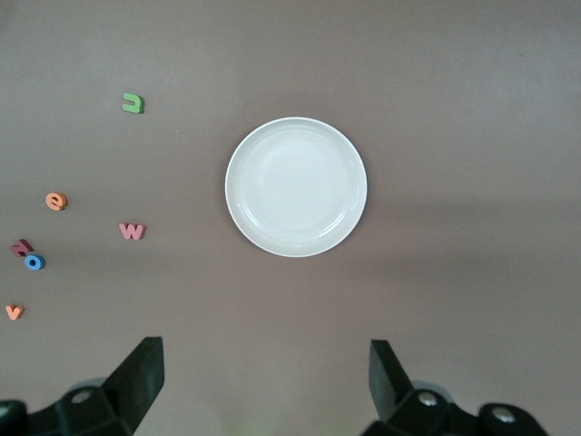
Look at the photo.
**How far away does the beige plate located at (296, 185) sit from the point where this was shot?**
51.1 cm

**How wide does the beige plate located at (296, 185) measure?**
20.0 cm

